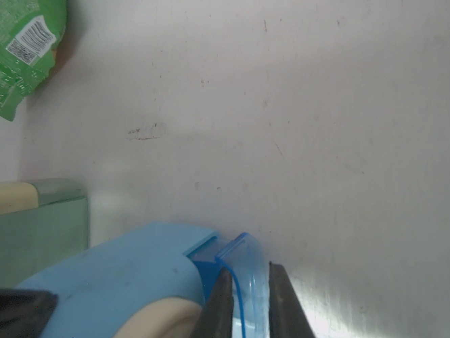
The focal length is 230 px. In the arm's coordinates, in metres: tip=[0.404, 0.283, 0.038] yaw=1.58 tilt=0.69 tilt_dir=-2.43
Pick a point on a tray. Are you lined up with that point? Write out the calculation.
Tray: at (248, 259)
Where the gripper would land if lowered vertically: (265, 253)
Error right in the picture ≈ -0.005 m
Error up in the picture ≈ -0.001 m
Picture right, in the arm's axes = (cos(yaw), sin(yaw)) = (cos(1.58), sin(1.58)) = (-0.009, 1.000)
Picture up, in the arm's axes = (-sin(yaw), cos(yaw)) = (-1.000, -0.009)
Move = error right × picture right + error up × picture up = -0.005 × (-0.009, 1.000) + (-0.001) × (-1.000, -0.009) = (0.001, -0.005) m
Target = tip + move = (0.404, 0.283) + (0.001, -0.005) = (0.405, 0.278) m
Length of the move = √(0.001² + (-0.005)²) = 0.005 m
Lined up (within 0.02 m)? 0.005 < 0.02, so yes
